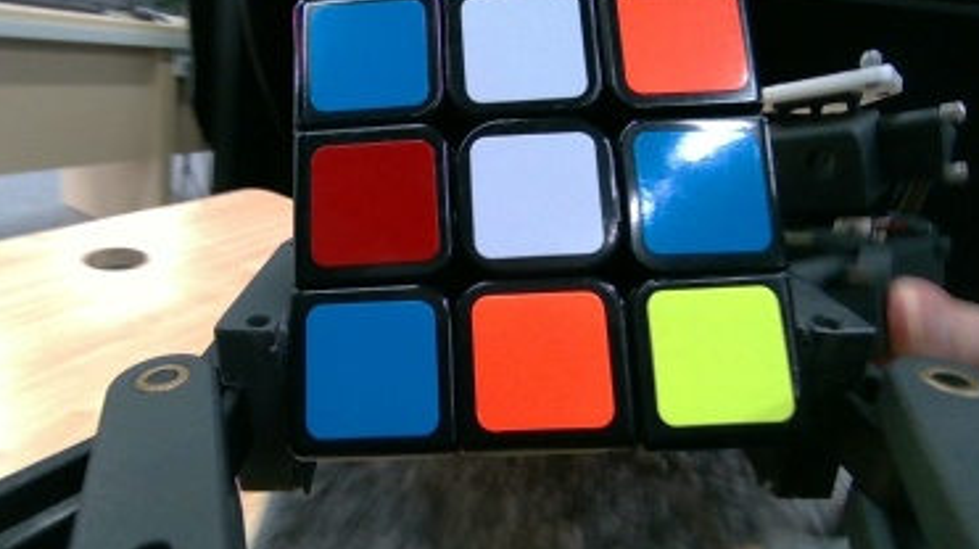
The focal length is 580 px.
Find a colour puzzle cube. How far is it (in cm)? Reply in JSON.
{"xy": [542, 307], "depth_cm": 7.6}
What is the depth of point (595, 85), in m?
0.079
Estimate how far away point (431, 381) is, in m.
0.077
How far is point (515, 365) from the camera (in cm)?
7.5
